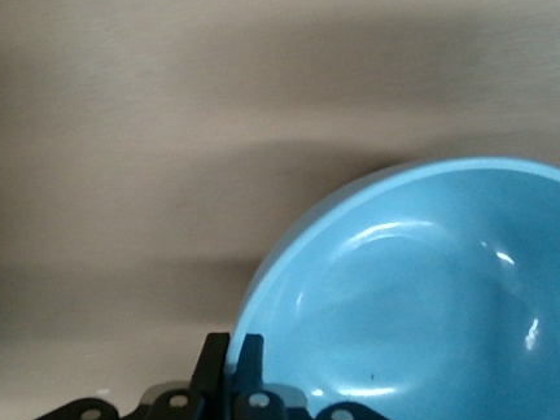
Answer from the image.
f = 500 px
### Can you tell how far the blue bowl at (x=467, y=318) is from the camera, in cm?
18.9

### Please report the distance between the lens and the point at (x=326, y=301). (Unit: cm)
18.7

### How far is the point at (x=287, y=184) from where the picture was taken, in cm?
19.1

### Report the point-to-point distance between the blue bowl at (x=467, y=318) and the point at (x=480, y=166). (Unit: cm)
7.3

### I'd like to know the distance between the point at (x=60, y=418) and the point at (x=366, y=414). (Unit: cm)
6.7

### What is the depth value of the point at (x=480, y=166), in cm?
14.0

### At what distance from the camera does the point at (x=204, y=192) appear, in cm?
19.1

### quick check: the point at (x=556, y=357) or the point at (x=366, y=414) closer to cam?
point at (x=366, y=414)

